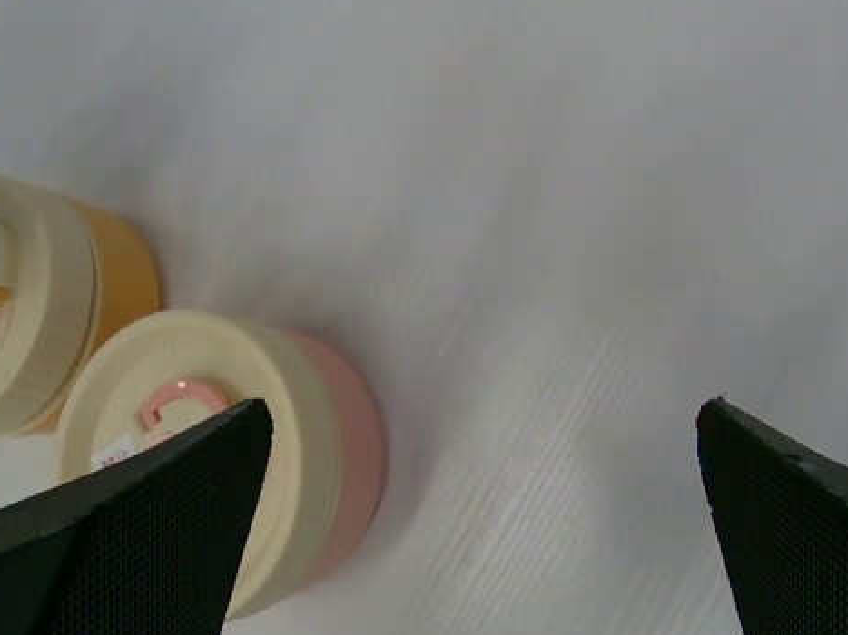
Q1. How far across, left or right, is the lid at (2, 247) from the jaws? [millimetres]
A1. 205 mm to the left, roughly.

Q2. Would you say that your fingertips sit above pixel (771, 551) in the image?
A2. Yes.

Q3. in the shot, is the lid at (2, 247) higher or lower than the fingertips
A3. In the shot, the lid at (2, 247) appears higher than the fingertips.

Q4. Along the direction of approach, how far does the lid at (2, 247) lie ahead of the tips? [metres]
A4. Close to 0.134 m.

